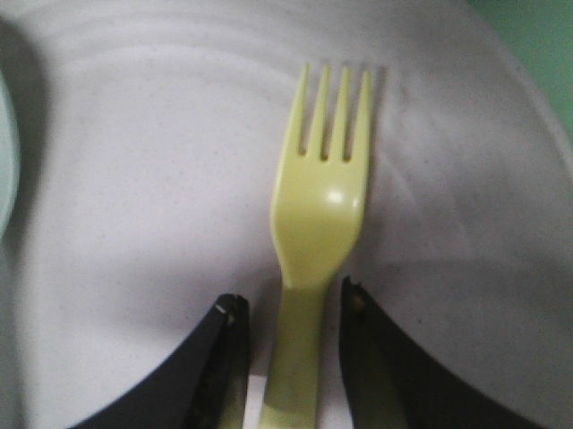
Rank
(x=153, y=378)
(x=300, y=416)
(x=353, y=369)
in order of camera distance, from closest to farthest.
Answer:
(x=153, y=378) < (x=353, y=369) < (x=300, y=416)

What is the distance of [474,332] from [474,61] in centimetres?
7.5

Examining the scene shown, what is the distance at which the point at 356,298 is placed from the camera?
0.10 m

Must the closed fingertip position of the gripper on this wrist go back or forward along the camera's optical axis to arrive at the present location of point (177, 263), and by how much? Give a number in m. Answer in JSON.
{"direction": "forward", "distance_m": 0.019}

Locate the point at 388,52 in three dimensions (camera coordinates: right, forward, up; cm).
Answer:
(2.9, 12.2, 4.2)

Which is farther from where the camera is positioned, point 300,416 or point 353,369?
point 300,416

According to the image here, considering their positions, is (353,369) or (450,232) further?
(450,232)

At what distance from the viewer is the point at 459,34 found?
0.389ft

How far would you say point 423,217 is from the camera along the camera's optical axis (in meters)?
0.13

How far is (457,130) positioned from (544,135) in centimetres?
2.1

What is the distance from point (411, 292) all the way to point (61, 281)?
108 millimetres

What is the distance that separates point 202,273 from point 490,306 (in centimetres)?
8.3

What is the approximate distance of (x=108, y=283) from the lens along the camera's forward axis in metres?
0.14

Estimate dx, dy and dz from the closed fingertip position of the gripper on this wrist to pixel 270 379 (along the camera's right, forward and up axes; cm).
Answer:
(-0.7, 1.1, -1.8)

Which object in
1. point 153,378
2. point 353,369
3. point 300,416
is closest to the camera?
point 153,378

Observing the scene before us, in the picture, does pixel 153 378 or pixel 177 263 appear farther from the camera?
pixel 177 263

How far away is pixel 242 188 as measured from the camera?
0.431ft

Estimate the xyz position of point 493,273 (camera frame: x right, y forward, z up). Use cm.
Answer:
(5.8, 12.2, -1.9)

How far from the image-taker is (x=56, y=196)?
0.14 m

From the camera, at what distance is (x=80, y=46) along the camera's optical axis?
0.429 ft

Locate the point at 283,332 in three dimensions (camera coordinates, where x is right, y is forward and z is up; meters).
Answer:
(0.000, 0.125, -0.037)

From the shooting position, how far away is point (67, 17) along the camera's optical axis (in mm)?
129

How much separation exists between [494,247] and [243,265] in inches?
2.80

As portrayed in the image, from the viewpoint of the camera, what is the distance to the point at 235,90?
128 millimetres

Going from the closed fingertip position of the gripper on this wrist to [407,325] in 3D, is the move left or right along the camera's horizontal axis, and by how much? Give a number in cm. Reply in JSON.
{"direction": "right", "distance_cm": 3.4}

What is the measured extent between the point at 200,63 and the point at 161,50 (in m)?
0.01

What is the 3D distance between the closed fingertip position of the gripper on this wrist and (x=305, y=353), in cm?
1.3
